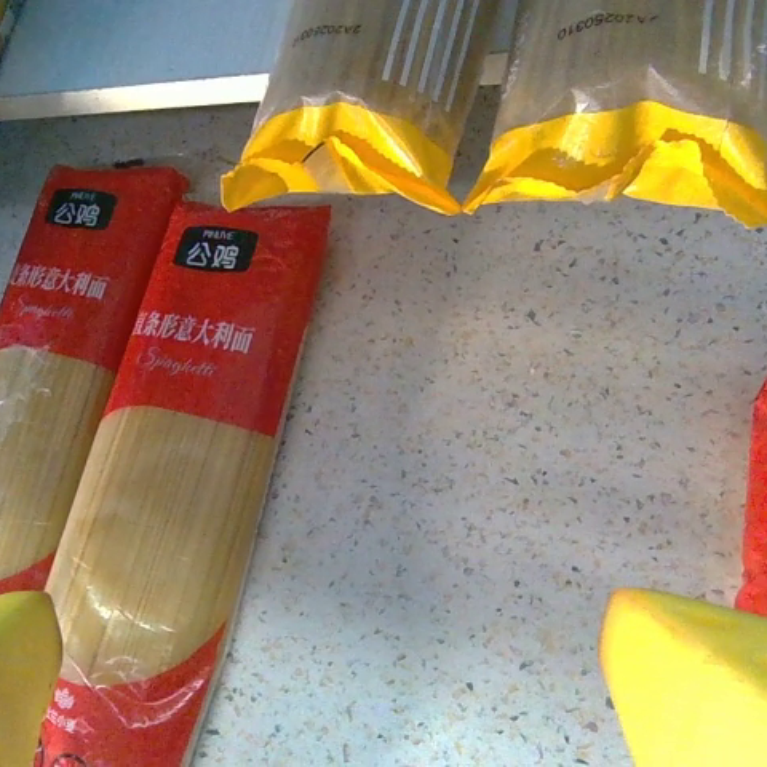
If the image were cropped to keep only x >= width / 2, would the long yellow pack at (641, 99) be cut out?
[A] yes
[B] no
[B]
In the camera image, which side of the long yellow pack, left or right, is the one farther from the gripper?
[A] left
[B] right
[B]
